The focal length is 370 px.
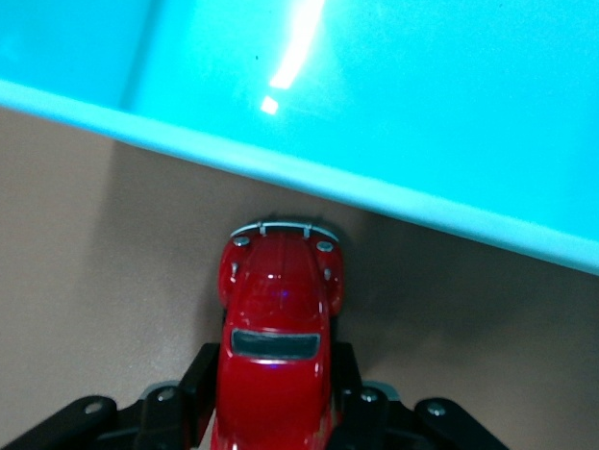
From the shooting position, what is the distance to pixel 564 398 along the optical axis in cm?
15.4

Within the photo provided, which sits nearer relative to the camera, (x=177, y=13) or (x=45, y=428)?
(x=45, y=428)

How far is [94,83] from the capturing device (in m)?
0.14

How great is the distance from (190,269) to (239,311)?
4.7cm

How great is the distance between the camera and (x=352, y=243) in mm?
156

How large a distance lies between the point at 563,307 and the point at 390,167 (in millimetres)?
94

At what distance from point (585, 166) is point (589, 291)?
0.173 feet

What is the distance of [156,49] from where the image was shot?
156mm

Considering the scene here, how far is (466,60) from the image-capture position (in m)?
0.16

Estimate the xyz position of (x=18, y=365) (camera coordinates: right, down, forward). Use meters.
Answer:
(-0.119, 0.060, 0.157)

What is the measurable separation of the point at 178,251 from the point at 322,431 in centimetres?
9.0

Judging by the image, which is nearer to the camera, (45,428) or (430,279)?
(45,428)

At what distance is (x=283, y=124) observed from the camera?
15.6 centimetres

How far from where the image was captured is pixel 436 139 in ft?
0.51

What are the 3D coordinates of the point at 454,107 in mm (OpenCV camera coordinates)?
(65, -50, 156)

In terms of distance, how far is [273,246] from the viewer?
0.446 ft

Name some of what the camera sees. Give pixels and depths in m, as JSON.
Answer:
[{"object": "blue box", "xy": [398, 103], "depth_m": 0.156}, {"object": "red beetle toy", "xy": [278, 328], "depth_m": 0.116}]
